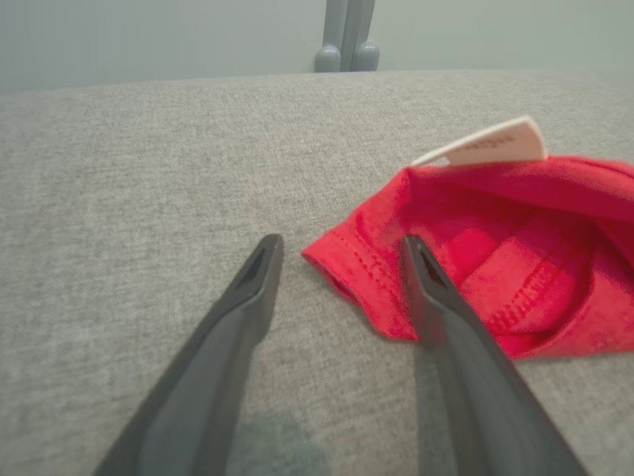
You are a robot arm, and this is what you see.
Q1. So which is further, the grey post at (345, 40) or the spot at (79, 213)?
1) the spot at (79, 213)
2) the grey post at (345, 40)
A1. 2

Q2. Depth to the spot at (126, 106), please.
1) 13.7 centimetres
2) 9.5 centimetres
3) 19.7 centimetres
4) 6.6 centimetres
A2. 1

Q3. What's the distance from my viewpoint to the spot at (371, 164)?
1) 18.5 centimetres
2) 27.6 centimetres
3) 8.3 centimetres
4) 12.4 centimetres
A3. 4

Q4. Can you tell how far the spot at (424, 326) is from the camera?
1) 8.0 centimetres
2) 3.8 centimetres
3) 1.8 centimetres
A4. 1

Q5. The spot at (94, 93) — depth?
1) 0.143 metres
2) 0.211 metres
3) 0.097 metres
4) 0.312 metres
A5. 1

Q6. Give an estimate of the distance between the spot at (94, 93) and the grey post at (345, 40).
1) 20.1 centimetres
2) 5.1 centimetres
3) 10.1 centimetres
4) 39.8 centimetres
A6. 4

